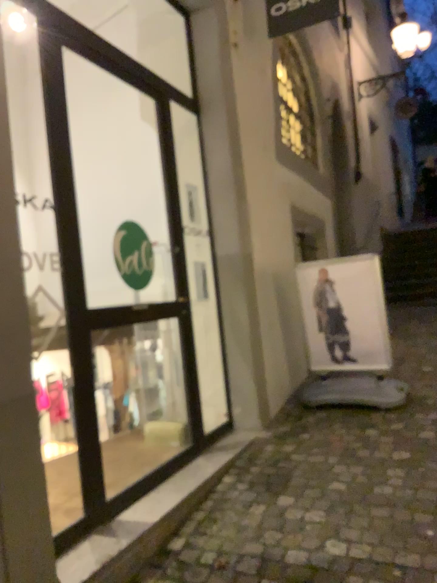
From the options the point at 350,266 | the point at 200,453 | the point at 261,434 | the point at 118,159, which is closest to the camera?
the point at 200,453

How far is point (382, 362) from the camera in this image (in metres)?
3.82

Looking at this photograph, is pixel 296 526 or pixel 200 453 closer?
pixel 296 526

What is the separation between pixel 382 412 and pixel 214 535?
1.77 meters

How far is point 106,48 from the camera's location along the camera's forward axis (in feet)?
8.93

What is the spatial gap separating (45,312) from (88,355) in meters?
0.31

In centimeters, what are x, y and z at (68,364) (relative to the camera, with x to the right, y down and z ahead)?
(-67, 36, 219)

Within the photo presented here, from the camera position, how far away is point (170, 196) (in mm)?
3232

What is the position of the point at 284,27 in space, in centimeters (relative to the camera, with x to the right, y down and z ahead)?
(53, -204, 388)

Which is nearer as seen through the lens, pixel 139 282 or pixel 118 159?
pixel 139 282

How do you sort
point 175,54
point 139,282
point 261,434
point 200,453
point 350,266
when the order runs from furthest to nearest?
point 175,54 > point 350,266 > point 261,434 > point 200,453 > point 139,282

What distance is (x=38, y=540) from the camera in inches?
64.4

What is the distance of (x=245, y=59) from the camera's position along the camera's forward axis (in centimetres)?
419

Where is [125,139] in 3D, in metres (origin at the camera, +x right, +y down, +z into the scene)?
(-0.87, -1.38, 4.62)

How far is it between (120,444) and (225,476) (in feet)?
3.21

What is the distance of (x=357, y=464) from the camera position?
2795 mm

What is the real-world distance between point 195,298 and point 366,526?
76.3 inches

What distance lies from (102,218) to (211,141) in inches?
61.8

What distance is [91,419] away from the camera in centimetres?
228

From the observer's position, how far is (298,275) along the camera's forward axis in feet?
13.2

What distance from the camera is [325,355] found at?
4.04 metres

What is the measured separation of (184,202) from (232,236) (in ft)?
1.54

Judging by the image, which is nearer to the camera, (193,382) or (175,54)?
(193,382)
